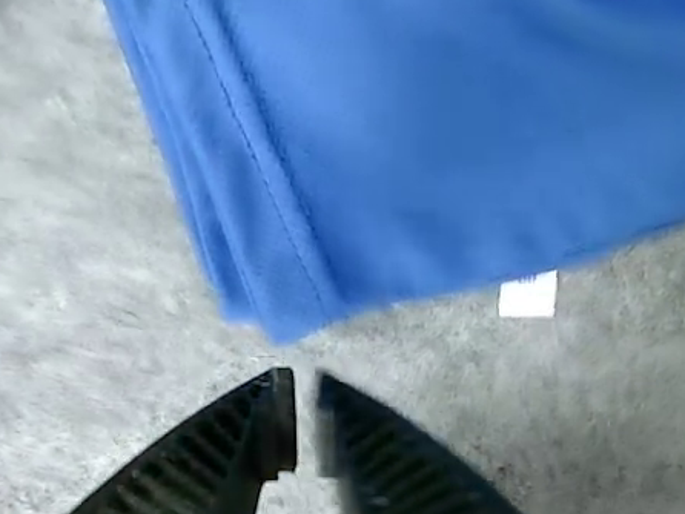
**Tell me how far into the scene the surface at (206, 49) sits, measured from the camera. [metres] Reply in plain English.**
I'd estimate 0.164 m.

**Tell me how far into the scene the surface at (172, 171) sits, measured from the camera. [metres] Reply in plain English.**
I'd estimate 0.173 m.

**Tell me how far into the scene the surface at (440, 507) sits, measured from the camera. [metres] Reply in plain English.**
I'd estimate 0.092 m.

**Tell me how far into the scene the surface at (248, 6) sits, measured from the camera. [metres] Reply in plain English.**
I'd estimate 0.161 m.

